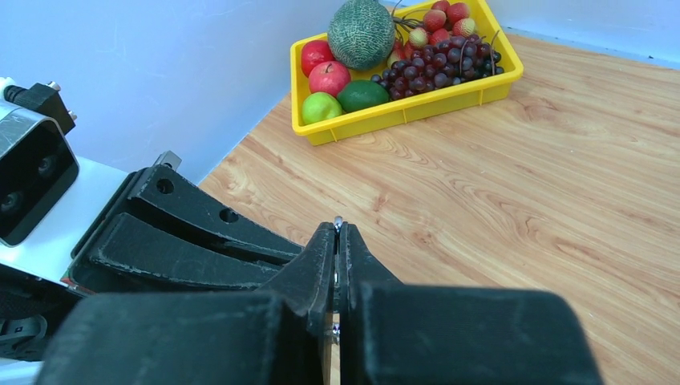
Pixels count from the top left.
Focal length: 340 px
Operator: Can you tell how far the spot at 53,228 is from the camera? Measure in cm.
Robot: Around 14.5 cm.
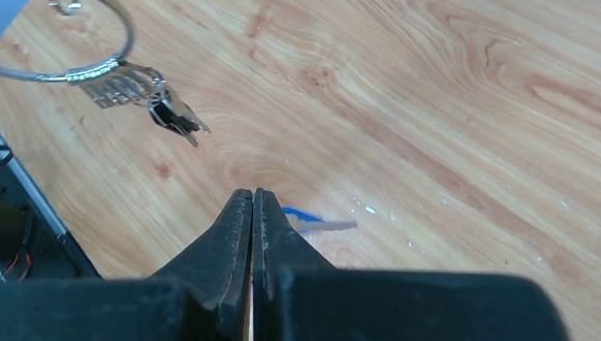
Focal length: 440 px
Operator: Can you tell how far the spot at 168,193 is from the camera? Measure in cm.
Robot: Around 41.0 cm.
